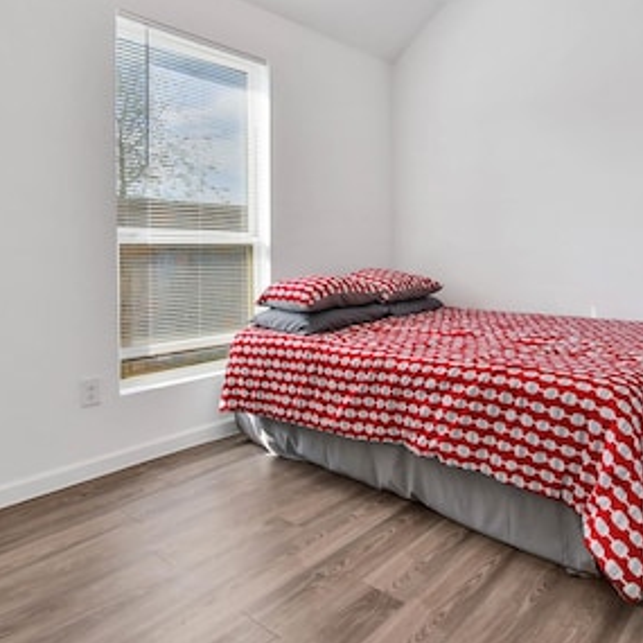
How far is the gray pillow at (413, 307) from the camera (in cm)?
331.2
